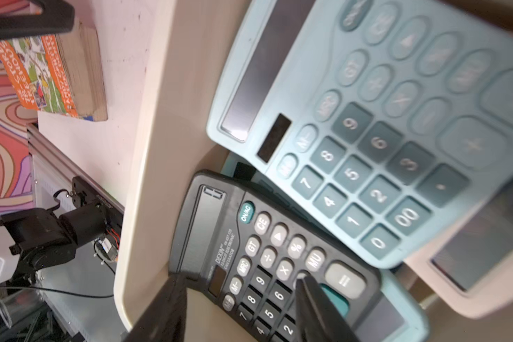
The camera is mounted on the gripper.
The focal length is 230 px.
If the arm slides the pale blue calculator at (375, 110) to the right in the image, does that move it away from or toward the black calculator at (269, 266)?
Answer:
away from
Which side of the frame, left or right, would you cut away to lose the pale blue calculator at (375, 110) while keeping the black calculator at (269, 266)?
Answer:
right
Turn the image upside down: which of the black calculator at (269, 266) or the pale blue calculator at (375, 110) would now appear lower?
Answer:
the pale blue calculator
